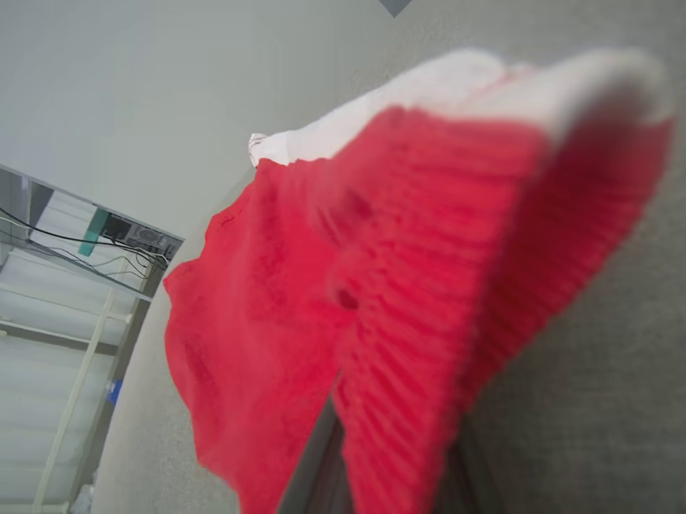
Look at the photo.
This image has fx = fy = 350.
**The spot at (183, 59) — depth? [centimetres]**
64.1 cm

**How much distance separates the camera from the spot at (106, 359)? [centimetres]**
202.5 cm

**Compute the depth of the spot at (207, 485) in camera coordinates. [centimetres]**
17.8 cm

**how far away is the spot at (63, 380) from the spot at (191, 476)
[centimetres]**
225.9 cm

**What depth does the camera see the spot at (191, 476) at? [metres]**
0.203 m

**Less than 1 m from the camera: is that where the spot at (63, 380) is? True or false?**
false

